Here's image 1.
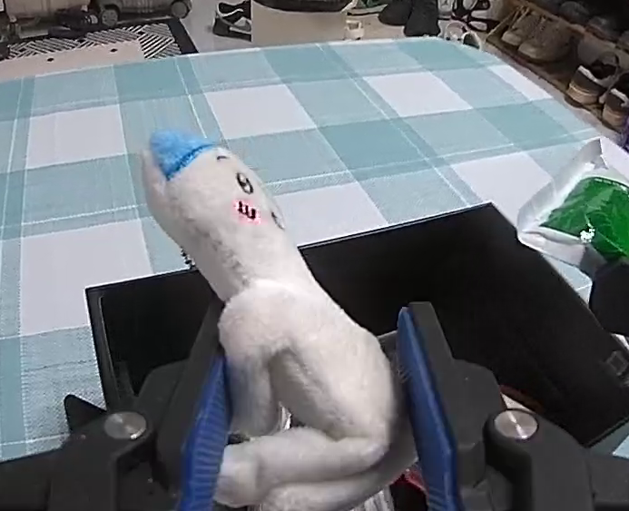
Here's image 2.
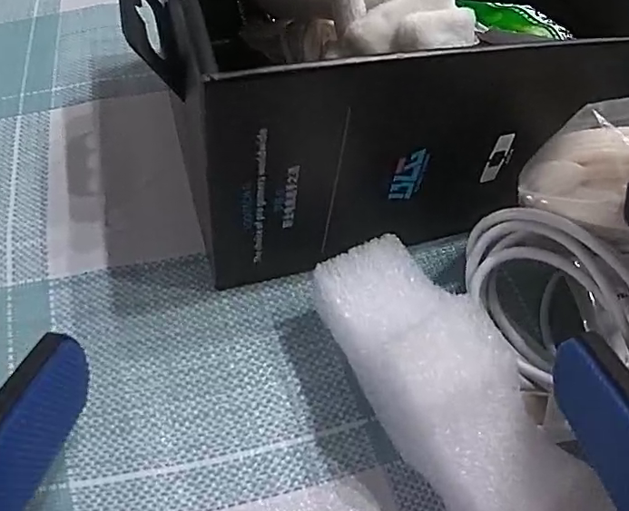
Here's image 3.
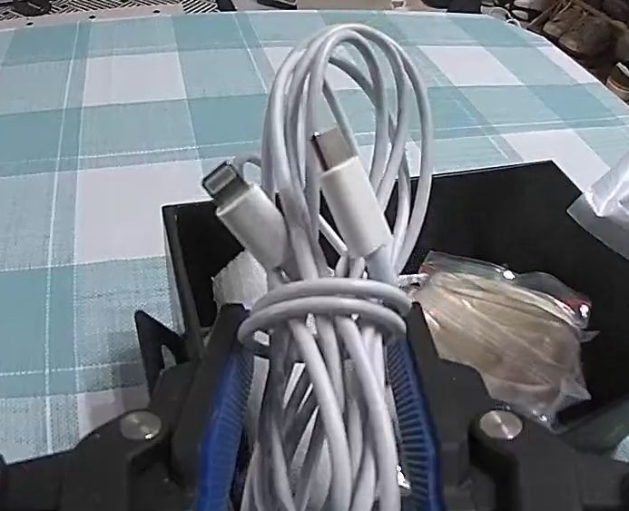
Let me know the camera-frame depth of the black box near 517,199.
Approx. 0.244m.
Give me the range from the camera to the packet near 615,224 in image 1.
Approx. 0.131m.
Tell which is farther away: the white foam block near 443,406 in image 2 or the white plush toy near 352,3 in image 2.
The white plush toy.
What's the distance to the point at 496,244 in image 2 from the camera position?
Approx. 0.139m.
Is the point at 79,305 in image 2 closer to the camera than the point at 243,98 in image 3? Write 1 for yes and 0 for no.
1
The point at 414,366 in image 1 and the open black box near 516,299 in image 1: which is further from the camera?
The open black box near 516,299 in image 1.
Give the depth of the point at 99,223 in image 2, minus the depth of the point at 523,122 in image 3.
-0.244m.
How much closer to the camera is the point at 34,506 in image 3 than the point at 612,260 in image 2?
0.050m.
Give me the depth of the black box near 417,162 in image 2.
Approx. 0.134m.
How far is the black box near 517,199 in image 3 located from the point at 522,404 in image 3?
Approx. 0.116m.
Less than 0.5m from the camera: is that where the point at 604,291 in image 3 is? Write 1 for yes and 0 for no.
1
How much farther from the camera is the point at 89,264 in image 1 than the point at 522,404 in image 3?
0.132m.
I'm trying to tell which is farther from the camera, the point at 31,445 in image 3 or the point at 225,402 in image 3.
The point at 31,445 in image 3.
